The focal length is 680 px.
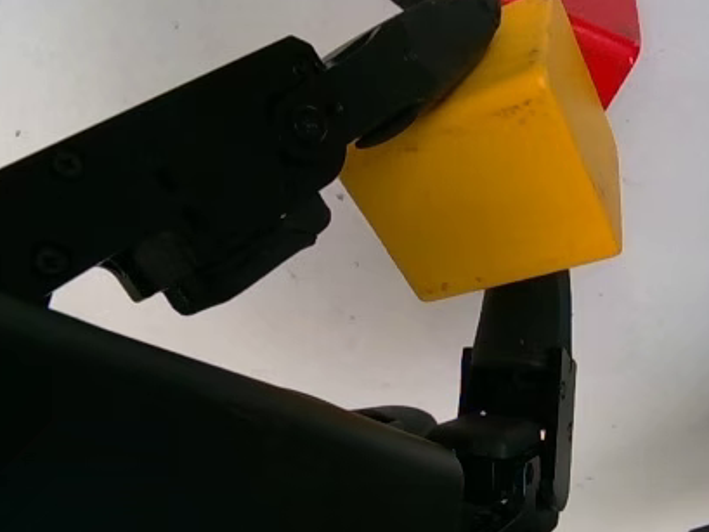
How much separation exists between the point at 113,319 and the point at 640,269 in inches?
11.02

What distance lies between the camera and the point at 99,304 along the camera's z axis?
0.384 metres

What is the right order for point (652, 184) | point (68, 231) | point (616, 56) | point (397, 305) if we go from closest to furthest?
point (68, 231) → point (616, 56) → point (652, 184) → point (397, 305)

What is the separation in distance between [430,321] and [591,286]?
77 mm

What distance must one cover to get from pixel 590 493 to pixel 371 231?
8.48 inches

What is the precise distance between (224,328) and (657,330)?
216mm

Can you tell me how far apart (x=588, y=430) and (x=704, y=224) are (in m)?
0.143

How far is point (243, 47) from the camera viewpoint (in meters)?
0.249

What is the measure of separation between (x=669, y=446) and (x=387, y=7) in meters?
0.257

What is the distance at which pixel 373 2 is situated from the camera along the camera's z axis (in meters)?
0.225

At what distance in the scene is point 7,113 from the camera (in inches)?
11.90

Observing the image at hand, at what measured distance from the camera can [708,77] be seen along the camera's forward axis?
8.25 inches

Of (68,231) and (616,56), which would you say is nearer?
(68,231)

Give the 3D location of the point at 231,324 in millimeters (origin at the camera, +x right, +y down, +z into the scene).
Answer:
(-64, 31, 364)

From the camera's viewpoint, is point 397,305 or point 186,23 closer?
point 186,23

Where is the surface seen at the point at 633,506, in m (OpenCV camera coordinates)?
(0.162, 0.140, 0.381)

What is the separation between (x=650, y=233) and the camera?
0.253 m

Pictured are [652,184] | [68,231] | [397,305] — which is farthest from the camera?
[397,305]

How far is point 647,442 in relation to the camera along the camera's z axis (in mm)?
338

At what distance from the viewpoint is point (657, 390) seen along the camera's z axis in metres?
0.310

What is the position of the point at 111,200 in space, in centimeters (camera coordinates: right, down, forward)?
(-2.7, -0.7, 8.0)

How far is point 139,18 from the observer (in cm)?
25.3
